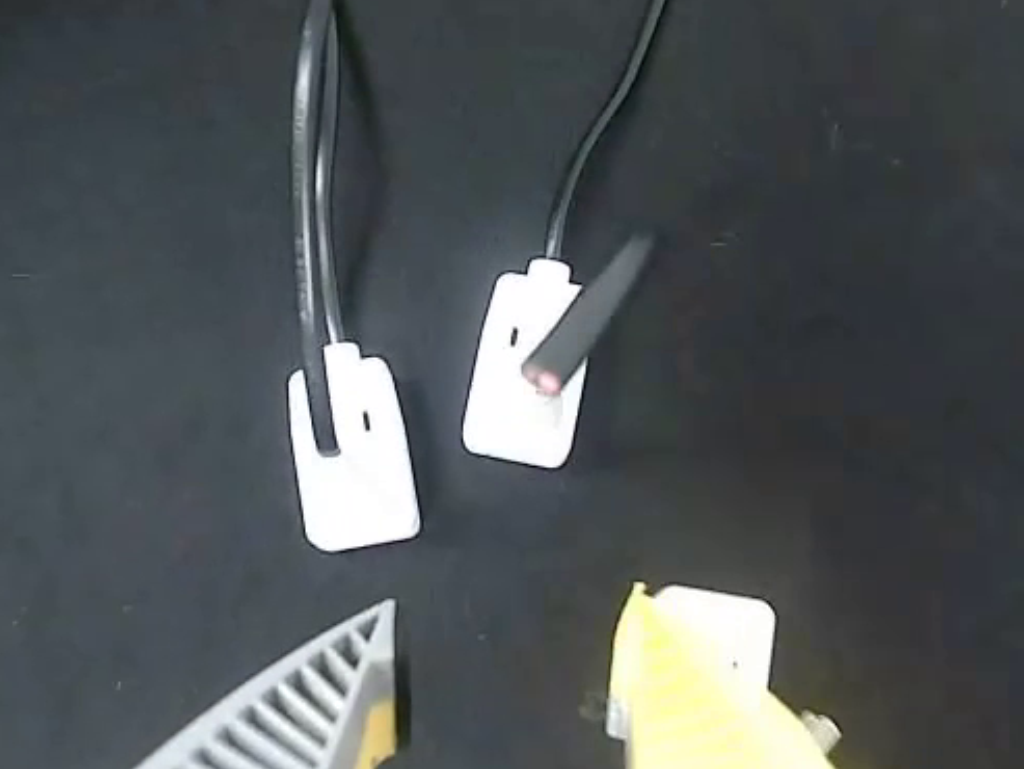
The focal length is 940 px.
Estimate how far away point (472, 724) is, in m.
0.260
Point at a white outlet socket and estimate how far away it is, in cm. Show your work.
Pixel: (358, 452)
Endpoints: (334, 343), (365, 544)
Apparent size = √((365 - 334)² + (544 - 343)²) = 203 px
Real size ≈ 5.5 cm
Depth = focal length × real size / apparent size = 940 × 5.5 / 203 = 25.5 cm
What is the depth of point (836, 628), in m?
0.260
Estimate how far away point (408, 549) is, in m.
0.264
